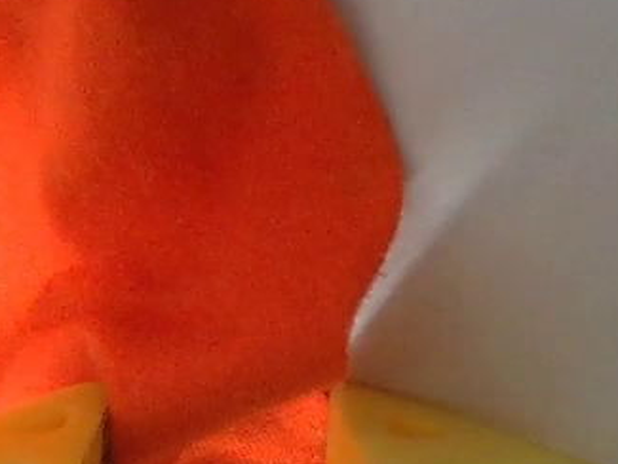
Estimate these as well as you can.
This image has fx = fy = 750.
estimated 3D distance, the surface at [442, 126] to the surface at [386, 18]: 1.1 centimetres
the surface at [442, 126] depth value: 7.1 centimetres
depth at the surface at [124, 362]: 8.2 centimetres
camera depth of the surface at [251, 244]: 8.1 centimetres
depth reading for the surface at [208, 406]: 8.2 centimetres
